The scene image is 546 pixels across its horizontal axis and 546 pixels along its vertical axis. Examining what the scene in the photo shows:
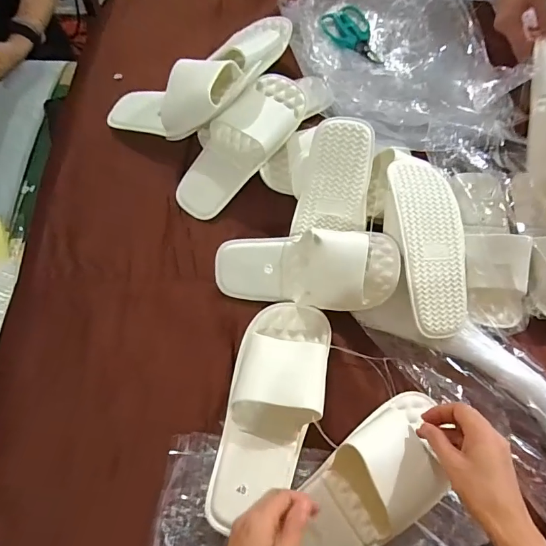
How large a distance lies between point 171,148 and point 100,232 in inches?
6.71

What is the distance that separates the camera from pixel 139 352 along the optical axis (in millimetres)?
532

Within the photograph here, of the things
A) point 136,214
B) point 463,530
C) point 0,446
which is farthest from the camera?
point 136,214

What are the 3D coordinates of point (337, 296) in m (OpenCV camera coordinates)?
(0.081, 0.030, 0.505)

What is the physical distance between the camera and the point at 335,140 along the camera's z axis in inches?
20.90

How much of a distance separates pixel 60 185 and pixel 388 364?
1.819 ft

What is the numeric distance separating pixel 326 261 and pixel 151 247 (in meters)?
0.266

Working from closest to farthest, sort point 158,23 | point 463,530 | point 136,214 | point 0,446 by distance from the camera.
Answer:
point 463,530 < point 0,446 < point 136,214 < point 158,23

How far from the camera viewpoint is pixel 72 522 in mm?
447

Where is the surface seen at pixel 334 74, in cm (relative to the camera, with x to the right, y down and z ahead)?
(10.2, -32.5, 67.3)

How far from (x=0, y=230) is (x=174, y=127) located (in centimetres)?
36.5

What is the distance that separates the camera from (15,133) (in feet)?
2.615

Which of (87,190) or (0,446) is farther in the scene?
(87,190)

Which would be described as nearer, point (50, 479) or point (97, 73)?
point (50, 479)

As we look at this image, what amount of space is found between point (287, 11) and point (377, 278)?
52.2 cm

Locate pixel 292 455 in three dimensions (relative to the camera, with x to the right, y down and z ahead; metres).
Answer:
(0.023, 0.214, 0.463)

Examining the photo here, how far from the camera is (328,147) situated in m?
0.534

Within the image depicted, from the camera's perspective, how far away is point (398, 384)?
19.83 inches

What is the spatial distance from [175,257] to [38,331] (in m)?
0.205

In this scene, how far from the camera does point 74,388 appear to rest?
50.8cm

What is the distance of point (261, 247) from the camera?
53.3 cm

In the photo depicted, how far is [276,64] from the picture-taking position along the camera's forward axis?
2.205ft

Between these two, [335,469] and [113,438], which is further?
[113,438]
